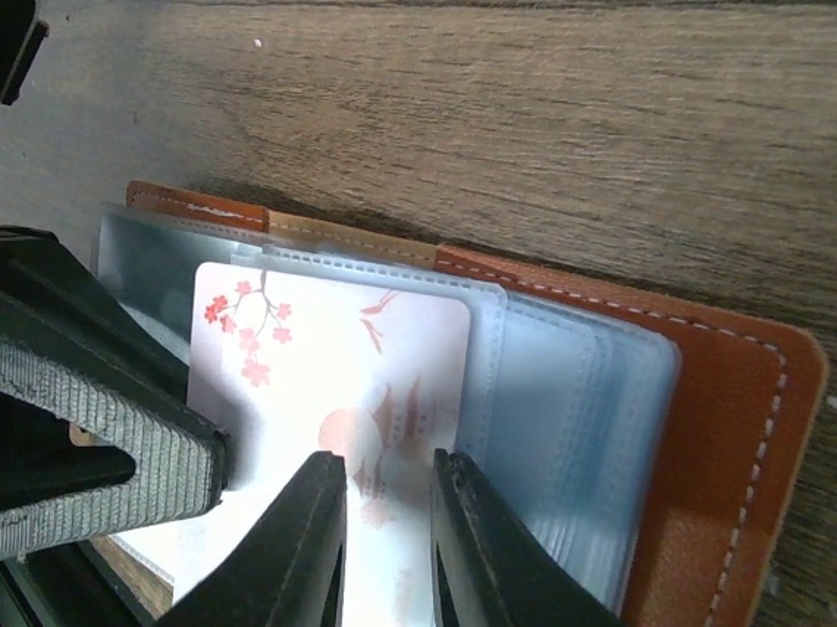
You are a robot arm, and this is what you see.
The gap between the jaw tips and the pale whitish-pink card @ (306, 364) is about 2.6 centimeters.
